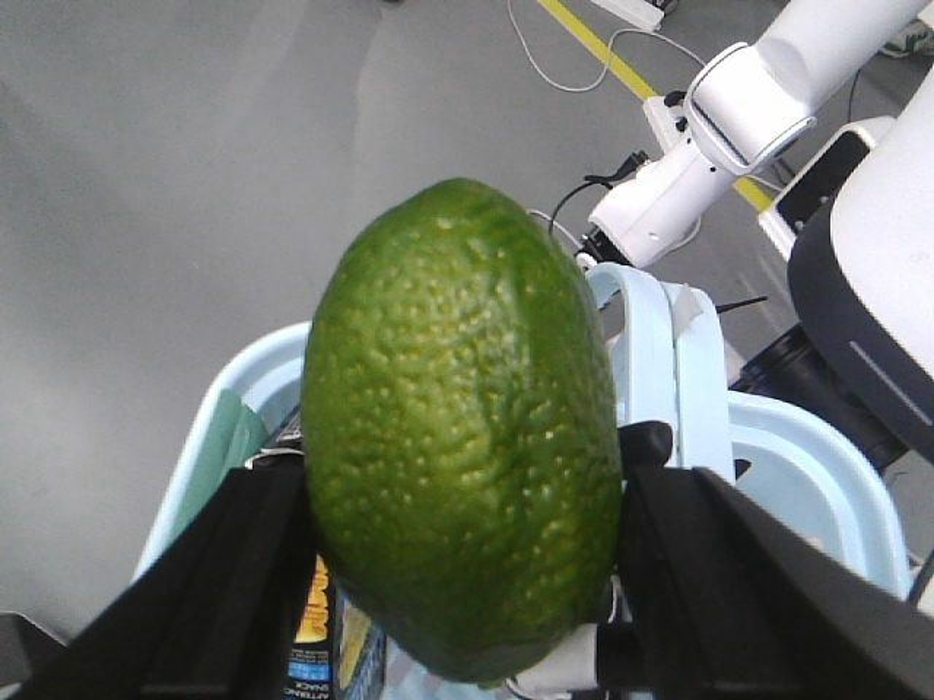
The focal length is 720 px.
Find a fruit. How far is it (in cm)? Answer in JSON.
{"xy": [458, 423], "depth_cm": 9.5}
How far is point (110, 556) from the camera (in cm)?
99.9
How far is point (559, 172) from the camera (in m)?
1.78
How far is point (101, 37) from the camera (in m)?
1.66
